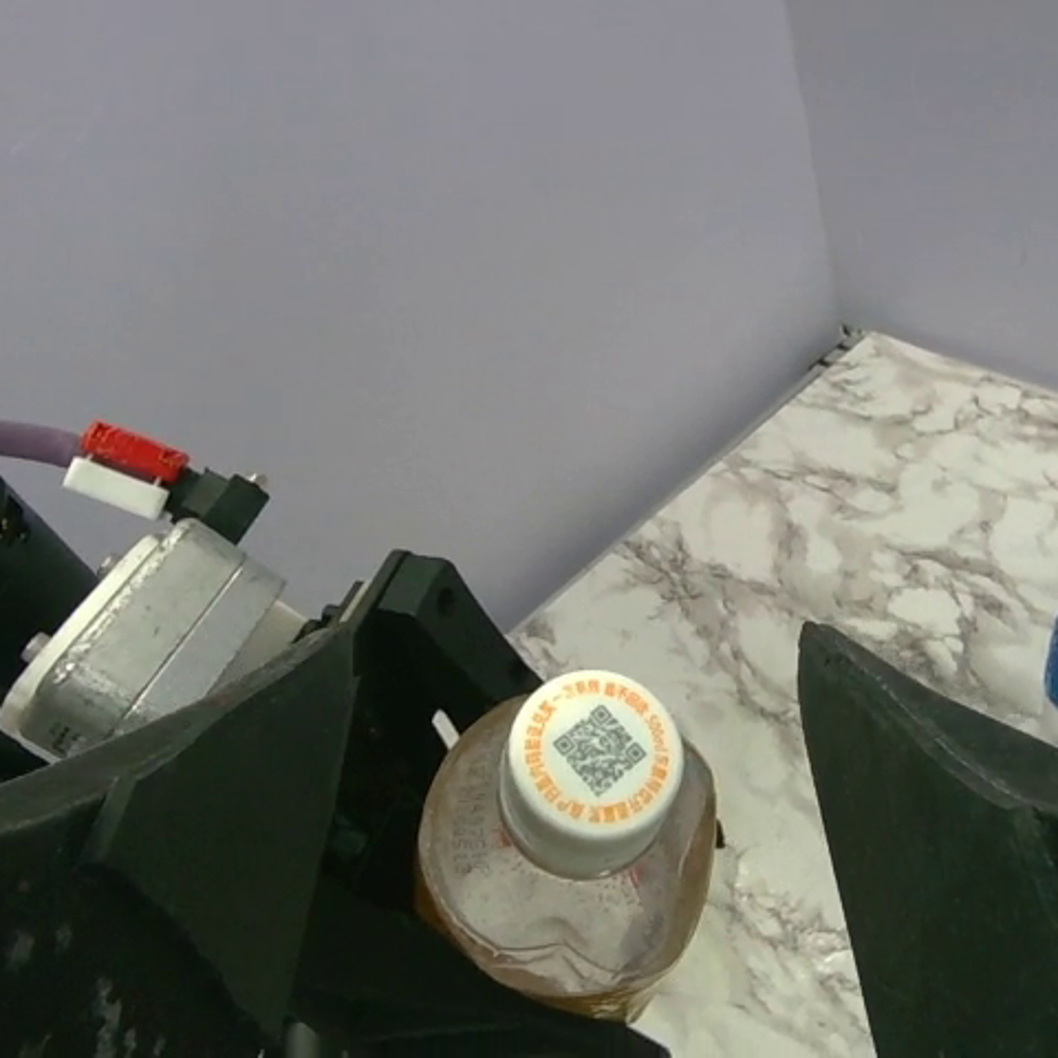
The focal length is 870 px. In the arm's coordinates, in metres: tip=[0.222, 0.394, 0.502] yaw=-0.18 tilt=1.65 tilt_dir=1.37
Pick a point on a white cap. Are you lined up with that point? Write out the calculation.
White cap: at (591, 759)
Where the gripper would land if it went straight down: below the picture
Error right in the picture ≈ 0.002 m
Error up in the picture ≈ -0.019 m, after correcting for the viewing angle (in raw pixels, the point is above the landing spot)
Picture right, in the arm's axes = (cos(yaw), sin(yaw)) = (cos(-0.18), sin(-0.18)) = (0.984, -0.179)
Picture up, in the arm's axes = (-sin(yaw), cos(yaw)) = (0.179, 0.984)
Move = error right × picture right + error up × picture up = 0.002 × (0.984, -0.179) + (-0.019) × (0.179, 0.984) = (-0.001, -0.019) m
Goal = tip + move = (0.222, 0.394) + (-0.001, -0.019) = (0.221, 0.375) m
Distance to move = √((-0.001)² + (-0.019)²) = 0.019 m
Lined up (within 0.02 m)? 0.019 < 0.02, so yes
